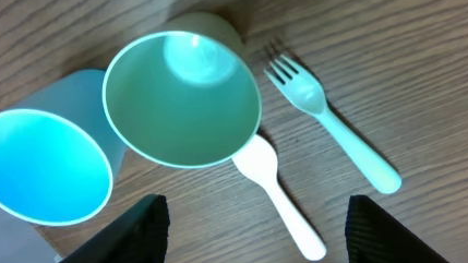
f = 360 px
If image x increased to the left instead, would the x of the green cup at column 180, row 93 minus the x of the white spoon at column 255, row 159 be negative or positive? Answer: positive
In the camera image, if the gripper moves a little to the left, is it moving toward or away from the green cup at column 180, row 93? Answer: toward
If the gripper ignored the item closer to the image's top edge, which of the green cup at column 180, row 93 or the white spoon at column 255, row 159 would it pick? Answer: the white spoon
